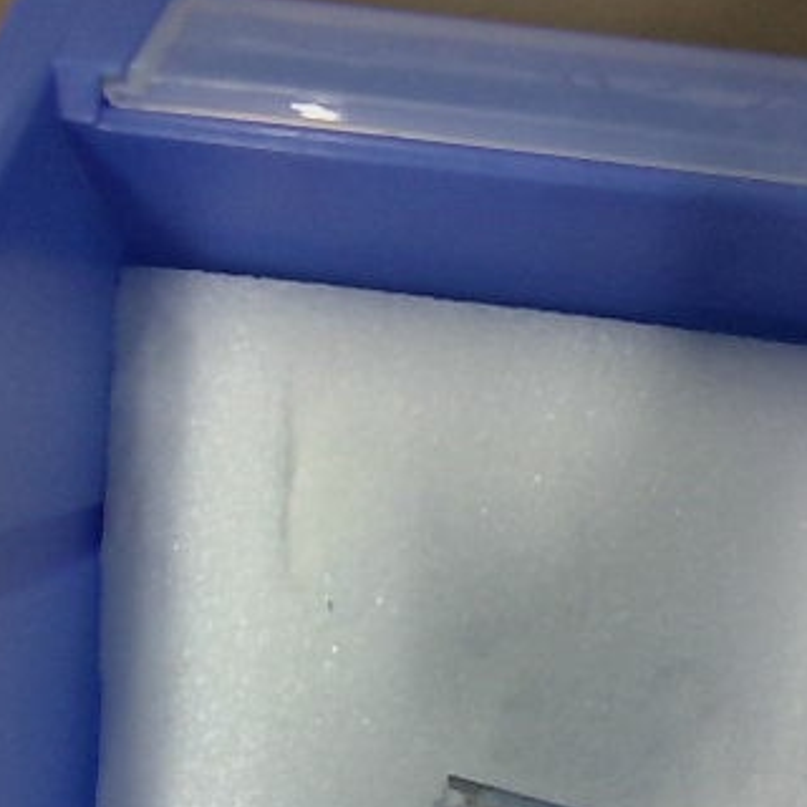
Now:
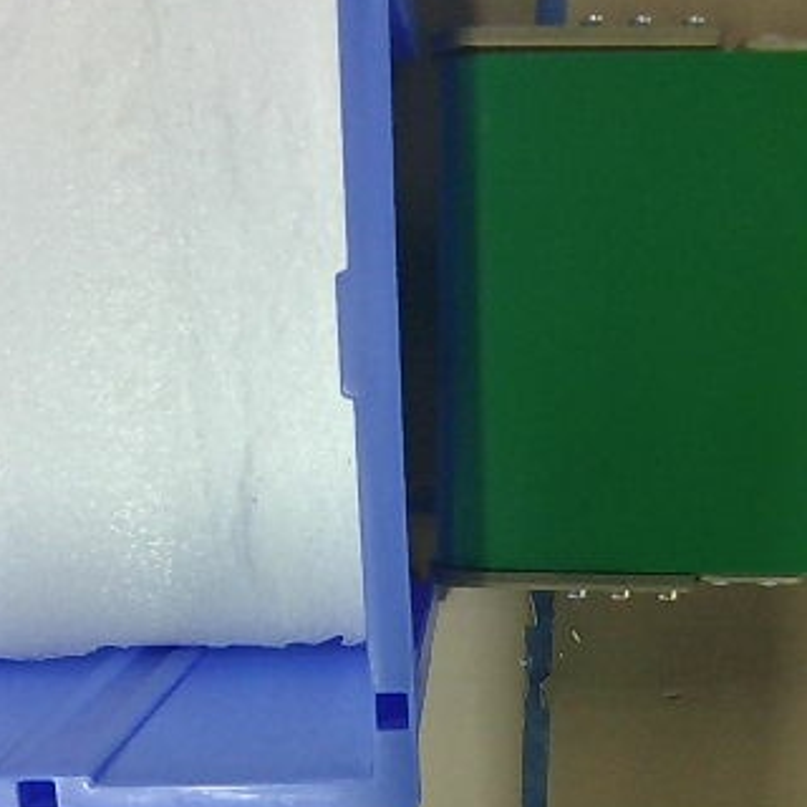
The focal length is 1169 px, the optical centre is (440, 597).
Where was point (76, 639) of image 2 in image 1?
out of view
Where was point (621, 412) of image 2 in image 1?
out of view
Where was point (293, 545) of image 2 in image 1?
out of view
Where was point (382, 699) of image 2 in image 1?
out of view
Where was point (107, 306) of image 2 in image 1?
out of view
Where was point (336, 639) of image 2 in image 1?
out of view
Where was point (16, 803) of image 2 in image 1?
out of view
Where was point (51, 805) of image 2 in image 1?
out of view
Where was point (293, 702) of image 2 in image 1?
out of view
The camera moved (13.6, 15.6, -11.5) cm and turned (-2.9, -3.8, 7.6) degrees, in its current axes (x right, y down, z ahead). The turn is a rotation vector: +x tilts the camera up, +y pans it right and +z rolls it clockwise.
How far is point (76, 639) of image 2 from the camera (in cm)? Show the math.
In image 1: out of view, so can't triangulate
Depth by eye ≈ 41.0 cm
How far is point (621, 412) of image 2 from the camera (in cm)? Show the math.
In image 1: out of view, so can't triangulate
Depth by eye ≈ 34.9 cm
